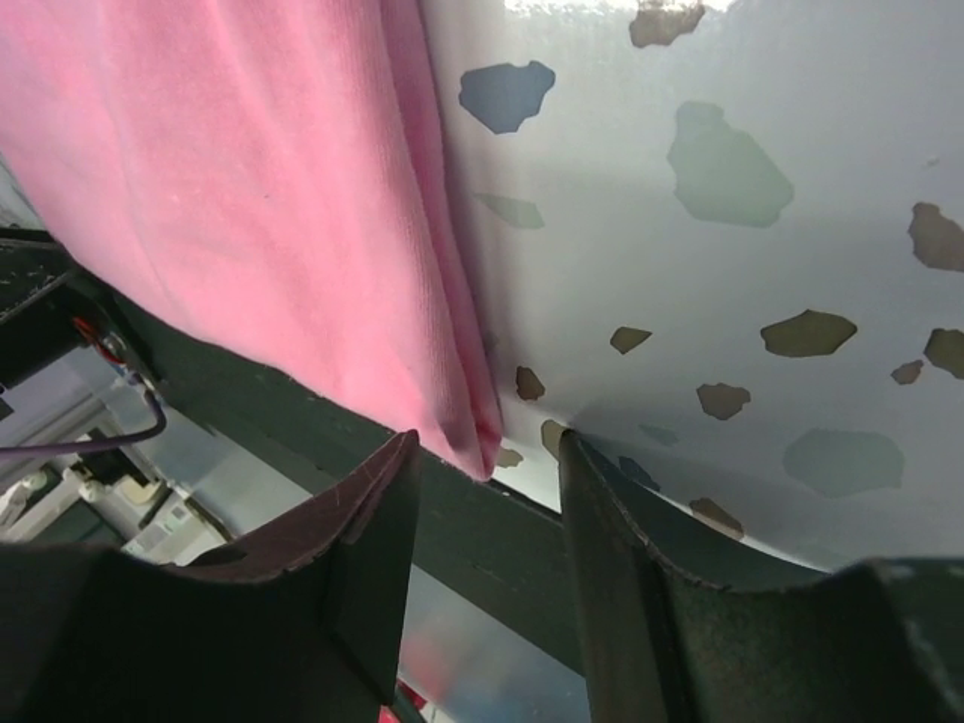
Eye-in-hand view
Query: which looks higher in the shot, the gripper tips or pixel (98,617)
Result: the gripper tips
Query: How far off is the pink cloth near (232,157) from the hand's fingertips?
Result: 8.8 cm
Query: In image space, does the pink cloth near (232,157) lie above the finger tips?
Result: yes
